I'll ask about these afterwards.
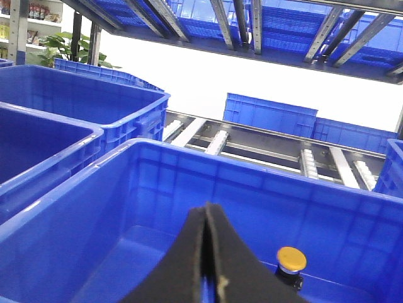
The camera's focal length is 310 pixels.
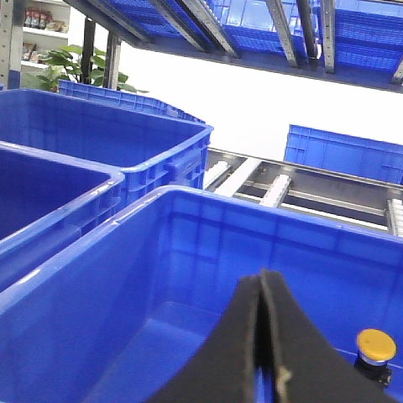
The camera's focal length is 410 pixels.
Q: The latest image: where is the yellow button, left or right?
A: right
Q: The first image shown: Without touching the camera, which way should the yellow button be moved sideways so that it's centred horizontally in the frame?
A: left
